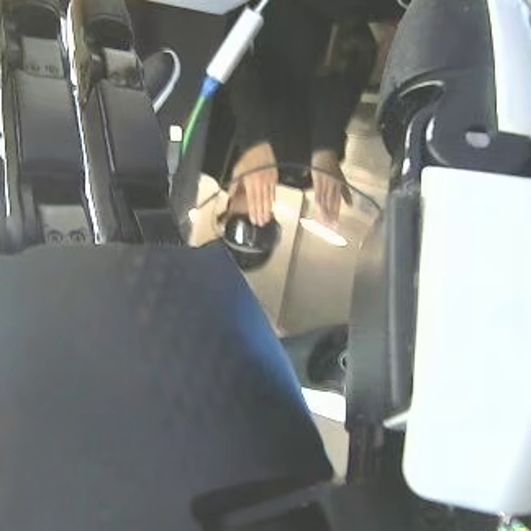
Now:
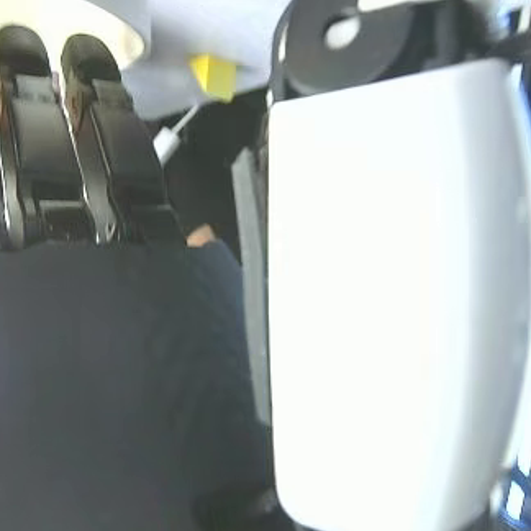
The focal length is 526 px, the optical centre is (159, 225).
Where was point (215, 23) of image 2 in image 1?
out of view
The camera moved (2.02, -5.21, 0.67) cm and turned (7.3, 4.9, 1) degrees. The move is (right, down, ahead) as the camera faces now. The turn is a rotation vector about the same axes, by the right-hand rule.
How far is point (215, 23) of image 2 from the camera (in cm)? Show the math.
Match in image 1: out of view, so can't triangulate
Depth by eye ≈ 33.9 cm
